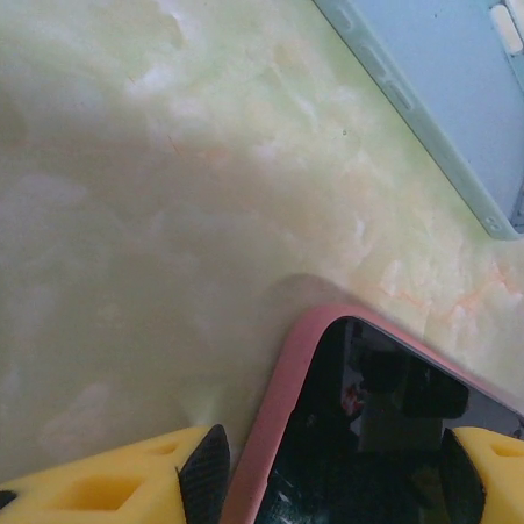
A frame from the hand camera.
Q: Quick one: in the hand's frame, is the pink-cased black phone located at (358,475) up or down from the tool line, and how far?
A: down by 3 cm
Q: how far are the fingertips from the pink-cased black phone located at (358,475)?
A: 3 cm
